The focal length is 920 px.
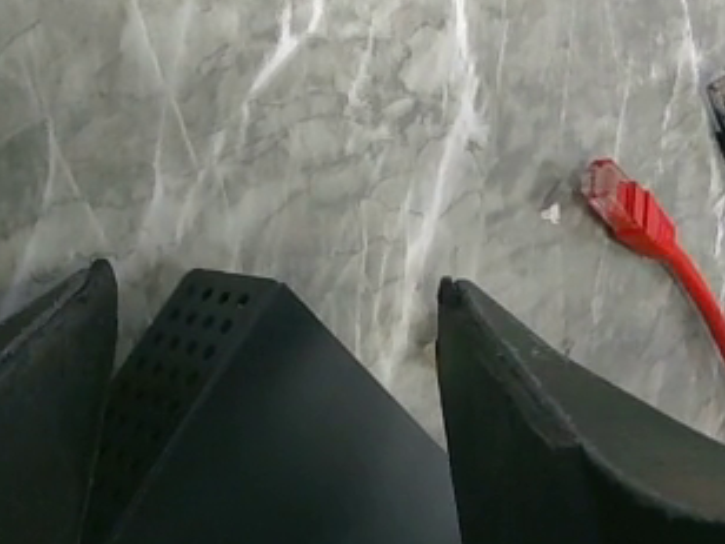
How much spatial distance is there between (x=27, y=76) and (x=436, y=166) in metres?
0.099

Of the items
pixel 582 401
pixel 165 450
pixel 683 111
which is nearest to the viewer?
pixel 582 401

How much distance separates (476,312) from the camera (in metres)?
0.128

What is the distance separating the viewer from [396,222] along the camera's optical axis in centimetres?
20.3

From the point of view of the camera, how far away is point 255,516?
0.147 metres

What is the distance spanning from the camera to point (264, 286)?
14.9 cm

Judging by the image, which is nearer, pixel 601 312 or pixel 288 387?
pixel 288 387

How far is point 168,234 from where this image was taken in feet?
0.532

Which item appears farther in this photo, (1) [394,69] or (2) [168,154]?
(1) [394,69]

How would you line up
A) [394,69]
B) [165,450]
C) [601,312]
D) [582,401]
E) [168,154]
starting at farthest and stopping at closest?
1. [601,312]
2. [394,69]
3. [168,154]
4. [165,450]
5. [582,401]

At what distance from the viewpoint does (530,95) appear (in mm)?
234

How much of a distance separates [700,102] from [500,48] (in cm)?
10.5

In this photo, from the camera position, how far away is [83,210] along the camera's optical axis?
150 millimetres

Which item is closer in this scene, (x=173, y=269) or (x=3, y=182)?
(x=3, y=182)

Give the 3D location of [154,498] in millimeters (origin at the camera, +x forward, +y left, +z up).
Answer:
(136, 30, -33)

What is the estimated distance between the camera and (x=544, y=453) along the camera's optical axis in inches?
3.42

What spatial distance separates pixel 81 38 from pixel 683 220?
20.9cm

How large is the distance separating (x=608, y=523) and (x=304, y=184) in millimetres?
123

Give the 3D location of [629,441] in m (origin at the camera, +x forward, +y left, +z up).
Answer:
(0.086, -0.024, -0.015)

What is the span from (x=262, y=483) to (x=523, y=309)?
109 mm

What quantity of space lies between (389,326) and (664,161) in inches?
4.96

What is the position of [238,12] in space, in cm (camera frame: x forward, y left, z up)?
(16.9, 2.3, 4.9)

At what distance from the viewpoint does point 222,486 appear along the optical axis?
14.3 cm
